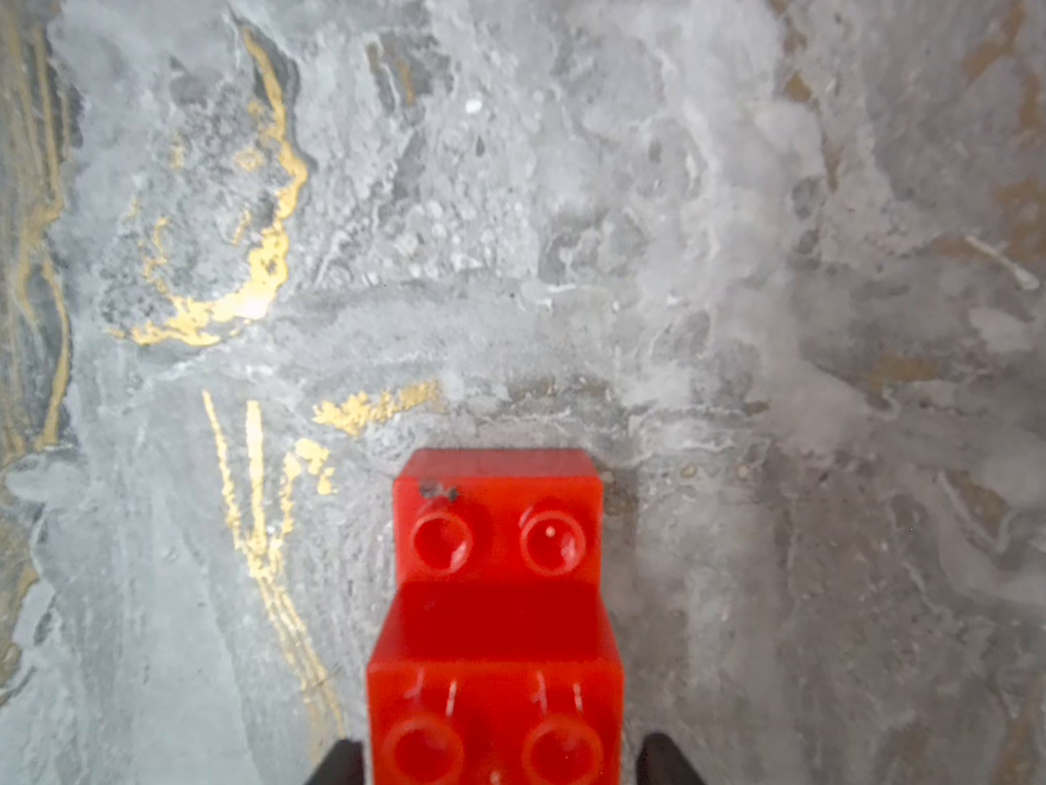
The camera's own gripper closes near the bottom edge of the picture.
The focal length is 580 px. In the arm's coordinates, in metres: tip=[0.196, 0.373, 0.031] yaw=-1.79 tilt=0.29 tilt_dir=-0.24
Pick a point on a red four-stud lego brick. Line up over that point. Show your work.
Red four-stud lego brick: pixel (496, 681)
Spot straight below the gripper: (511, 772)
Offset right in the image ≈ -0.002 m
Offset up in the image ≈ 0.025 m
Image right, in the arm's axes = (cos(yaw), sin(yaw)) = (cos(-1.79), sin(-1.79)) = (-0.217, -0.976)
Image up, in the arm's axes = (-sin(yaw), cos(yaw)) = (0.976, -0.217)
Move = offset right · image right + offset up · image up = -0.002 · (-0.217, -0.976) + 0.025 · (0.976, -0.217) = (0.025, -0.003) m
Goal = tip + move = (0.196, 0.373) + (0.025, -0.003) = (0.221, 0.370) m
Length of the move = √(0.025² + (-0.003)²) = 0.025 m
Lined up before the move (within 0.02 m)? 0.025 ≥ 0.02, so no
